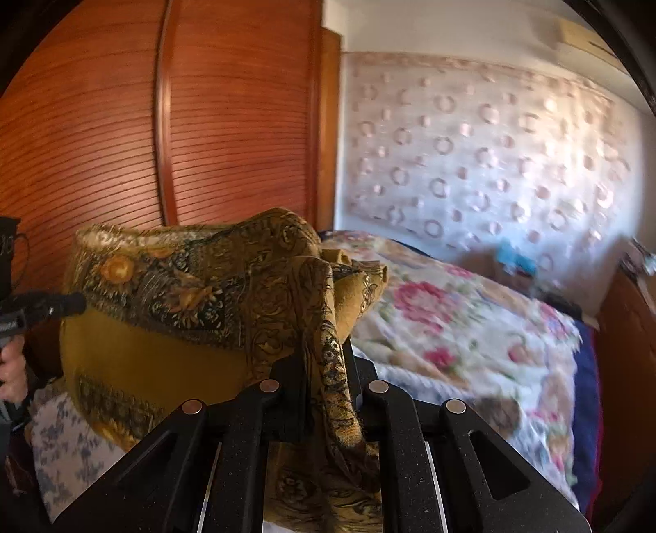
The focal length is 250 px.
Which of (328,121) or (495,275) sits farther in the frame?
(328,121)

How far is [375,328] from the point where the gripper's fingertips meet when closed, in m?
0.67

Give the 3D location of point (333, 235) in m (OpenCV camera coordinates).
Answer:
(0.058, -0.189, 1.332)

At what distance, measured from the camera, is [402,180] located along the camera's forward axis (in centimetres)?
176.5

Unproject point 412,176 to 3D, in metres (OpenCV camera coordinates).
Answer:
(0.669, -0.703, 1.701)

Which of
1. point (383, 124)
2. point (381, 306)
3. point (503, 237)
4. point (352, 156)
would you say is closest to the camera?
point (381, 306)

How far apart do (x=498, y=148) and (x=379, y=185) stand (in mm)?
1002

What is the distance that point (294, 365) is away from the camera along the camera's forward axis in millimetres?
86

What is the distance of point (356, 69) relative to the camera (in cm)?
156.9

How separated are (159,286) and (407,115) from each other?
6.306ft

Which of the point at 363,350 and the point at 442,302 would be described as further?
the point at 442,302

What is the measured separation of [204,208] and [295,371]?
2.816 feet

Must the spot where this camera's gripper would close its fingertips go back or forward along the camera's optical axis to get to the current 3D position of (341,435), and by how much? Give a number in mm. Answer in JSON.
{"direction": "back", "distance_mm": 72}

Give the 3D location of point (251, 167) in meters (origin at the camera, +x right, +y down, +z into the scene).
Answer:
(-0.272, -0.399, 0.889)

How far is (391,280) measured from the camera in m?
1.03

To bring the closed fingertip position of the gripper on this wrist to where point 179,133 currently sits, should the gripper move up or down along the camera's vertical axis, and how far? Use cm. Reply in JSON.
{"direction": "up", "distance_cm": 46.9}

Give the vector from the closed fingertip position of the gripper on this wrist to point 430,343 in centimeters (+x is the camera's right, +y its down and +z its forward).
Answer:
(33.6, 18.9, 58.2)

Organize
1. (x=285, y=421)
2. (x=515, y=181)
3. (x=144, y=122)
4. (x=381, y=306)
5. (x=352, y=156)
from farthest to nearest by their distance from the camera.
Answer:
1. (x=352, y=156)
2. (x=515, y=181)
3. (x=381, y=306)
4. (x=144, y=122)
5. (x=285, y=421)

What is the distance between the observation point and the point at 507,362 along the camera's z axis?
60.9 centimetres

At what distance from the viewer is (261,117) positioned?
2.710 feet

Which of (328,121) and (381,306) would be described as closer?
(381,306)

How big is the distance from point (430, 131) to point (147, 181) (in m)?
1.71

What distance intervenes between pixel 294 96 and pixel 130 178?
2.393ft

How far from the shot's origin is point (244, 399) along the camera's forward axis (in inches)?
2.58

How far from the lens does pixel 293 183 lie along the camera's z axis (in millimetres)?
1093

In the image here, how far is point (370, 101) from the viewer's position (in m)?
1.64

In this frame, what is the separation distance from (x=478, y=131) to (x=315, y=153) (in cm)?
114.0
